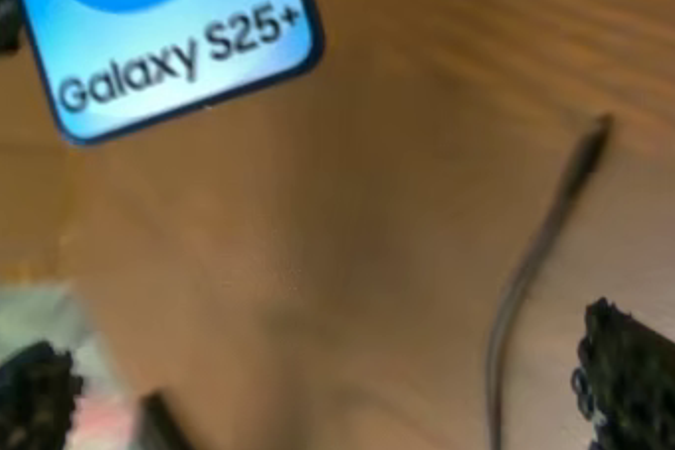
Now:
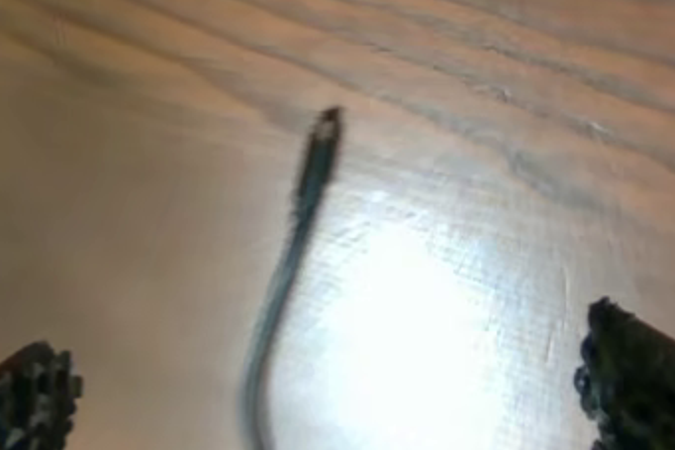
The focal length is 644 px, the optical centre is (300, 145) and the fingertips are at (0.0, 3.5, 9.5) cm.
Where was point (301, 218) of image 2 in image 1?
[563, 197]
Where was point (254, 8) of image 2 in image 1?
[567, 41]
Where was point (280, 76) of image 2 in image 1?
[573, 89]
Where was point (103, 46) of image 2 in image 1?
[462, 64]
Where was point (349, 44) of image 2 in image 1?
[630, 69]
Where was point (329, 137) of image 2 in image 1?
[599, 138]
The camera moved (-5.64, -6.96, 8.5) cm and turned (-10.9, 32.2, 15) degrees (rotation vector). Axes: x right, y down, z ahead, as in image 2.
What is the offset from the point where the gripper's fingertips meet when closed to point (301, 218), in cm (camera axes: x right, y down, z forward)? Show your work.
In image 1: (563, 197)
Lens distortion: small
Without the rotation = (563, 197) rotated by (10.9, -32.2, -15) degrees = (178, 53)
Shift in y = 53 − 218 = -165 px
Pixels from centre = 53 − 145 = -92 px
Depth = (focal length × move down − pixels from centre × move ahead) ÷ shift = (644 × (-6.96) − (-92) × 8.5) ÷ (-165) = (-4482.24 − (-782)) ÷ (-165) = -3700.24 ÷ (-165) = 22.4 cm
Right of the camera = (x − centre x) × depth ÷ focal length = (301 − 300) × 22.4 ÷ 644 = 0.0 cm
Down from the camera = (y − centre y) × depth ÷ focal length = (218 − 145) × 22.4 ÷ 644 = 2.5 cm
From the fingertips = (right, down, depth) − fingertips = (0.0, 2.5, 22.4) − (0.0, 3.5, 9.5) = (0.0, -1.0, 12.9) cm
Would closing now pinch that exact spot? no
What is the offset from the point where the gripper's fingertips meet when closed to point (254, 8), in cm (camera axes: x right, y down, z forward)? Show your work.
In image 1: (567, 41)
Lens distortion: small
Without the rotation = (567, 41) rotated by (10.9, -32.2, -15) degrees = (144, -102)
Shift in x = 144 − 254 = -110 px
Pixels from centre = 144 − 300 = -156 px
Depth = (focal length × move right − pixels from centre × move ahead) ÷ shift = (644 × (-5.64) − (-156) × 8.5) ÷ (-110) = (-3632.16 − (-1326)) ÷ (-110) = -2306.16 ÷ (-110) = 21.0 cm
Right of the camera = (x − centre x) × depth ÷ focal length = (254 − 300) × 21.0 ÷ 644 = -1.5 cm
Down from the camera = (y − centre y) × depth ÷ focal length = (8 − 145) × 21.0 ÷ 644 = -4.5 cm
From the fingertips = (right, down, depth) − fingertips = (-1.5, -4.5, 21.0) − (0.0, 3.5, 9.5) = (-1.5, -8.0, 11.5) cm
Would closing now pinch that exact spot? no
